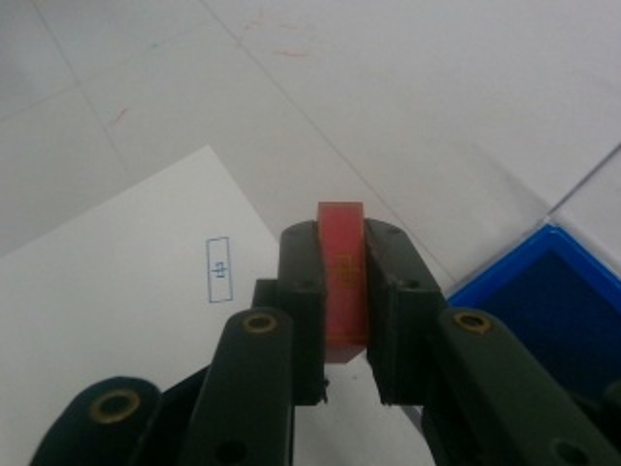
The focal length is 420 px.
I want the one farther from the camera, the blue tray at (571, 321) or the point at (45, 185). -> the point at (45, 185)
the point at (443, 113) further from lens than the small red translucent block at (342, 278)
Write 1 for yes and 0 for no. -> 1
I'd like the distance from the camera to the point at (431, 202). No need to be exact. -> approximately 19cm
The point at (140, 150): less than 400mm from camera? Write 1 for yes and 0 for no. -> 1
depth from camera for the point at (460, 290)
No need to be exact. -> approximately 15cm
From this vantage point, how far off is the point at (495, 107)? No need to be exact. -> approximately 21cm
